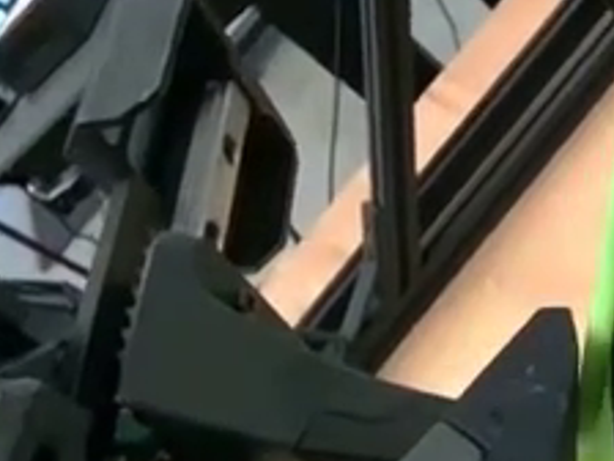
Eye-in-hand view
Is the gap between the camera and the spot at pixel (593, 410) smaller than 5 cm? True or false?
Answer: False.
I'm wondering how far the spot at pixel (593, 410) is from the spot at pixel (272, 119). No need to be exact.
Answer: 11 cm.
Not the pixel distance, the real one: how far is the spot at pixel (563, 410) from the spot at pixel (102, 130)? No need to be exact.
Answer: 10 cm.
